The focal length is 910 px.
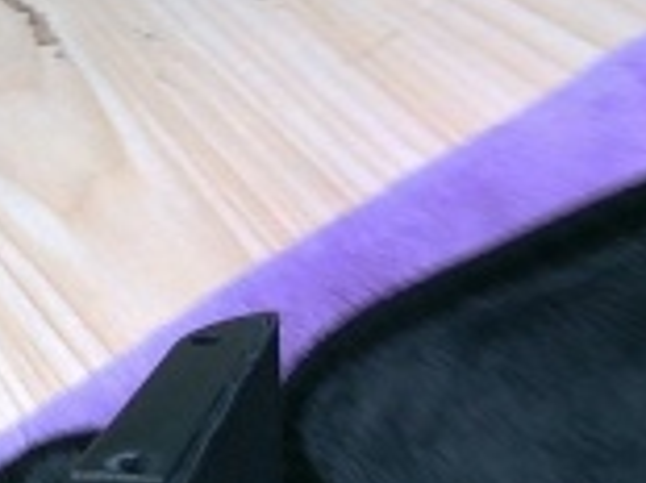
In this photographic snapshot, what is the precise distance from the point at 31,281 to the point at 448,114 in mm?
106

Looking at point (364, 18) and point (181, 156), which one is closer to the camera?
point (181, 156)

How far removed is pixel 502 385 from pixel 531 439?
0.011 meters

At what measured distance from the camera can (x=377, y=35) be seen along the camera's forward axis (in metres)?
0.251

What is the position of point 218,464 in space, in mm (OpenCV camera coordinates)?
(-9, 19, 78)

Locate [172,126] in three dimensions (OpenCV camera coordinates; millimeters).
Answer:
(-37, -29, 242)

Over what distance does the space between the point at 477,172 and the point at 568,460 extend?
0.212ft

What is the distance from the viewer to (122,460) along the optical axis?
73 millimetres

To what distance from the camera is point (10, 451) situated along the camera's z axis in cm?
18.0

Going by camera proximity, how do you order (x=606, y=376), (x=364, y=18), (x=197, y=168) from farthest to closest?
(x=364, y=18)
(x=197, y=168)
(x=606, y=376)

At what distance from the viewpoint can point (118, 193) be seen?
0.755ft

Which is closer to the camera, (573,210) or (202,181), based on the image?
(573,210)

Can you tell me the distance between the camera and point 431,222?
7.17 inches

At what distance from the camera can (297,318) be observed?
173 mm

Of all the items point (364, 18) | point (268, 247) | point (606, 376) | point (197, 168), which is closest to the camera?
point (606, 376)

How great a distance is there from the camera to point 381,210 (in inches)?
7.34

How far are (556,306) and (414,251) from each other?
0.030 m

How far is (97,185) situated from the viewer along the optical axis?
233 mm

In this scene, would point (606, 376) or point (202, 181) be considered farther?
point (202, 181)

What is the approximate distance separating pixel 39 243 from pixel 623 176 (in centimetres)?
13.5

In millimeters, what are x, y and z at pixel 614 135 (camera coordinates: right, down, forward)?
(62, -23, 189)

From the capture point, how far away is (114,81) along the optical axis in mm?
257

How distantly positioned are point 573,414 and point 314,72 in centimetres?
12.6
